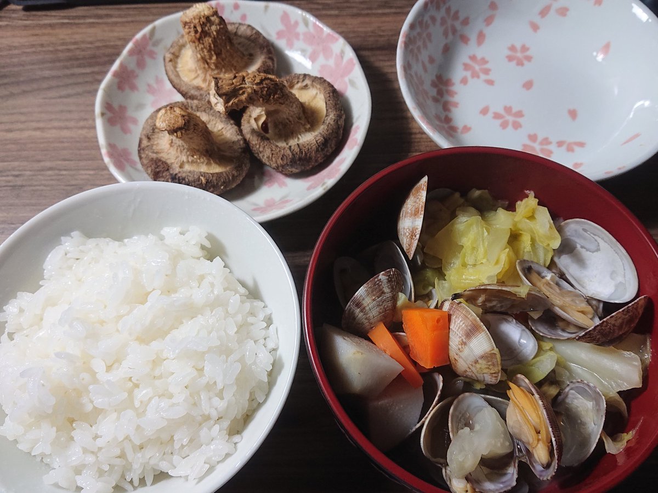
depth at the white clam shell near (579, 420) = 20.1 cm
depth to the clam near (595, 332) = 19.7 cm
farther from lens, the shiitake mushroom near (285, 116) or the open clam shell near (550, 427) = The shiitake mushroom
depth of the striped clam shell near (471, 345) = 19.4 cm
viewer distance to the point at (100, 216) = 23.4 cm
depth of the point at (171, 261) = 22.7 cm
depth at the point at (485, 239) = 21.8 cm
